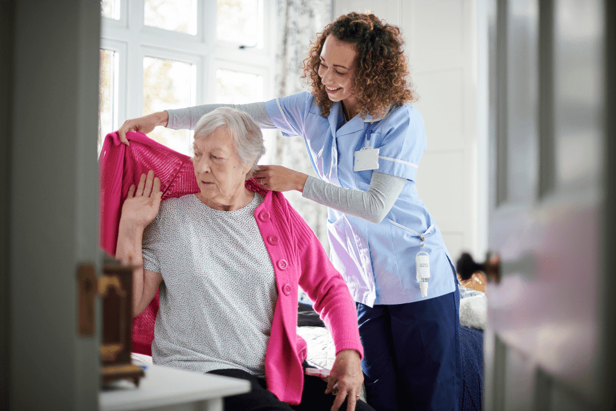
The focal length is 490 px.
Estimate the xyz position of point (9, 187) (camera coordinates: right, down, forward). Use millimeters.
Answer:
(-380, -23, 626)

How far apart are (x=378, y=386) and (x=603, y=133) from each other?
133 cm

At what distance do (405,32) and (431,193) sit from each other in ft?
4.26

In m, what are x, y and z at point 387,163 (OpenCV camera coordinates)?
(0.26, -0.14, 1.63)

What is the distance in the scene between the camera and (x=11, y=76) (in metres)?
0.62

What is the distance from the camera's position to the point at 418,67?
12.6ft

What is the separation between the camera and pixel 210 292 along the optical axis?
143 centimetres

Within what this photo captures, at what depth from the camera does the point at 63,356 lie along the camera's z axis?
0.64m

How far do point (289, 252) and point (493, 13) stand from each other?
924 mm

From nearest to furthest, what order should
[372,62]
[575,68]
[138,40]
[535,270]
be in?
[575,68]
[535,270]
[372,62]
[138,40]

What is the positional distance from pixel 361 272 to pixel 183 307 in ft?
2.14

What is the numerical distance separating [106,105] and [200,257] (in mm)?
2356

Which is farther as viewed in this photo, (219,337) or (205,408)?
(219,337)

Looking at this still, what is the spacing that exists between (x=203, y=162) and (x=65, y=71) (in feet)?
3.06

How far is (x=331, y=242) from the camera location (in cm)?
190

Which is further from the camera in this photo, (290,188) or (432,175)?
(432,175)

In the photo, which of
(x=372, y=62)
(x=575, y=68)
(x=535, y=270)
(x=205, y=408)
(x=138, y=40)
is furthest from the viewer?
(x=138, y=40)

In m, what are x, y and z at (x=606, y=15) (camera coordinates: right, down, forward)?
(0.32, -0.20, 0.53)

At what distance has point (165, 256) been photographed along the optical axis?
1.46m

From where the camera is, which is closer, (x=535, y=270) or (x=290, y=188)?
(x=535, y=270)

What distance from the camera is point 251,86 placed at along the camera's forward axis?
158 inches

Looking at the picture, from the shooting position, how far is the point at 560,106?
649mm

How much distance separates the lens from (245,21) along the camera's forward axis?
13.1ft
